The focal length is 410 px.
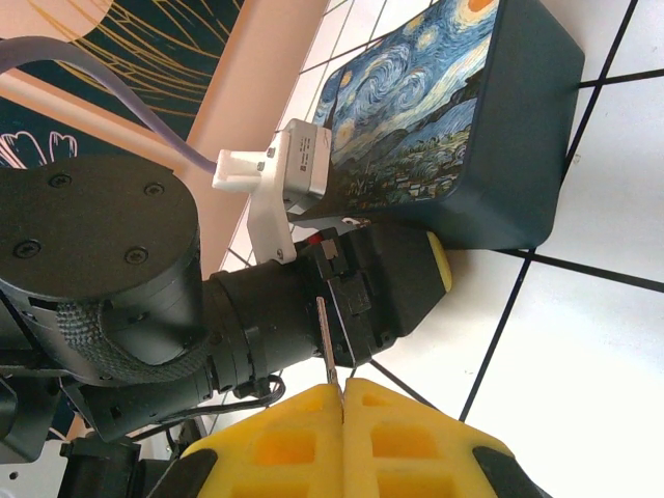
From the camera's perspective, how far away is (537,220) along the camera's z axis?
205 millimetres

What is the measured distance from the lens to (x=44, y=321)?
0.106 metres

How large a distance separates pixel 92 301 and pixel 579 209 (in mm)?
212

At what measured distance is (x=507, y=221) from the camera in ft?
0.640

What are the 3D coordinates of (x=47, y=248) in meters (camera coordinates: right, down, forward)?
(-0.074, -0.001, 0.105)

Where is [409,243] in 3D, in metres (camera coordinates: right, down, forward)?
(0.040, -0.005, 0.212)

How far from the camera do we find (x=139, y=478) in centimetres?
40.6

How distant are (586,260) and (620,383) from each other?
56 mm

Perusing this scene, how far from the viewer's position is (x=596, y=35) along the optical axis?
0.226 m

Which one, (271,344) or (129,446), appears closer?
(271,344)

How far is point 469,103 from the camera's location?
182 mm

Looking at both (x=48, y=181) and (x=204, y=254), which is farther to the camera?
(x=204, y=254)

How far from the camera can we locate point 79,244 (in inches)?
4.26

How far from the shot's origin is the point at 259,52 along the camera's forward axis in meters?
0.670

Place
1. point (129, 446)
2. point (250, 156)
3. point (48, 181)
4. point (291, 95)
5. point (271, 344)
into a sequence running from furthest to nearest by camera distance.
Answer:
point (291, 95)
point (129, 446)
point (250, 156)
point (271, 344)
point (48, 181)

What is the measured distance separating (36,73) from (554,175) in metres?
0.659

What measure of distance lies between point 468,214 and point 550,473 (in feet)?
0.387

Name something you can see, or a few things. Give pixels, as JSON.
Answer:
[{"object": "key", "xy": [327, 340]}]
